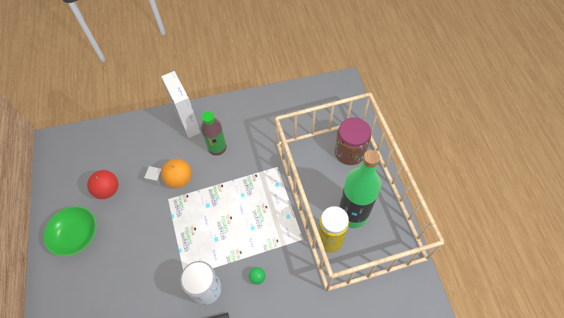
Looking at this photo, would you say point [450, 62] is nearer to the camera than the bottle at [361, 190]? Return a boolean.
false
So is the can at [201, 282] further from the camera than 70 inches, would you say? Return a boolean.
false
Need depth of the ball at [257, 275] from the camera. Report lengths in inches. Number only.
39.7
What distance is there between the ball at [257, 275] and the bottle at [361, 190] in inches? Number only.
12.2
How much distance separates the camera from the jar at [333, 228] in inches? Number only.
37.0
distance camera point [317, 254]
Report lengths in inches. Number only.
41.6
I need to know: is point [135, 161] over 64 inches from the camera? Return a boolean.
false
Give me the depth of point [33, 168]. Report lengths in inches. Number only.
47.1
